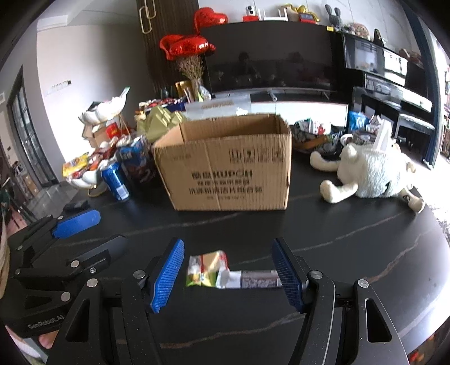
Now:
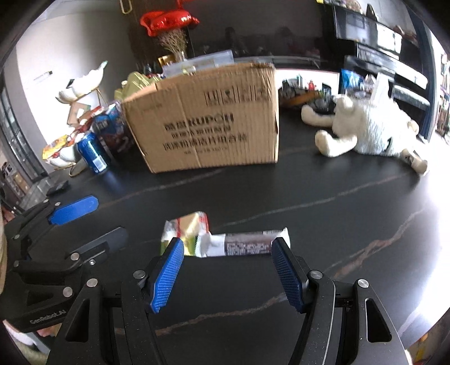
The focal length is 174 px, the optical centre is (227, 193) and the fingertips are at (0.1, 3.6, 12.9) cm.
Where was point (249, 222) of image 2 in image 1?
[260, 261]
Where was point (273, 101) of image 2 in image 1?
[286, 161]
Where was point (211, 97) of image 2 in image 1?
[234, 155]
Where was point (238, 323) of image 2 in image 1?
[247, 341]
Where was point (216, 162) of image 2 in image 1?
[234, 207]
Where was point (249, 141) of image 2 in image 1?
[264, 193]
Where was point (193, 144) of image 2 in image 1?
[216, 191]
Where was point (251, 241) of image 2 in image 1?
[261, 277]
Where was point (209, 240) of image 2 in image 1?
[228, 275]
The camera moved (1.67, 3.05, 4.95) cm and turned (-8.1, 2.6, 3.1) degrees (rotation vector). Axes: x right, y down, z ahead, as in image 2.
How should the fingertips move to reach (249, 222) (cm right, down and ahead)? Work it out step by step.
Match in image 1: (260, 261)
Lens distortion: too large to triangulate
Depth by eye ≈ 21.8 cm
Right of the camera = (x - centre x) · depth / focal length = (249 - 227) · 21.8 / 174 = 2.8 cm
Down from the camera = (y - centre y) · depth / focal length = (222 - 193) · 21.8 / 174 = 3.6 cm
From the fingertips = (right, down, depth) - fingertips = (2.8, 3.6, 21.8) - (0.1, 3.6, 12.9) = (2.7, 0.0, 8.9) cm
Would the fingertips close on that exact spot? no
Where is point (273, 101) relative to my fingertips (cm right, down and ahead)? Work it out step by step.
Match in image 1: (286, 161)
Lens distortion: too large to triangulate
Depth by eye ≈ 19.8 cm
Right of the camera ≈ 5.9 cm
Down from the camera ≈ -11.9 cm
From the fingertips = (right, down, depth) - fingertips = (5.9, -11.9, 19.8) - (0.1, 3.6, 12.9) = (5.8, -15.5, 6.9) cm
Would the fingertips close on that exact spot? no
